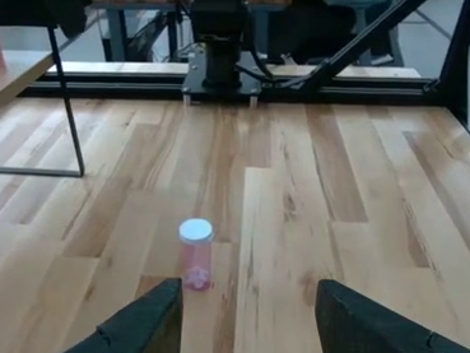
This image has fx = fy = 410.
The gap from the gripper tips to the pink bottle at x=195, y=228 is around 222 mm.
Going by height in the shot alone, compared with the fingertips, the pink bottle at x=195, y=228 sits higher.
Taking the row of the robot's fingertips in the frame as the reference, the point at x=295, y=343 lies below it.
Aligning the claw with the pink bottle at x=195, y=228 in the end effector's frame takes 30 mm to the left and 58 mm down.
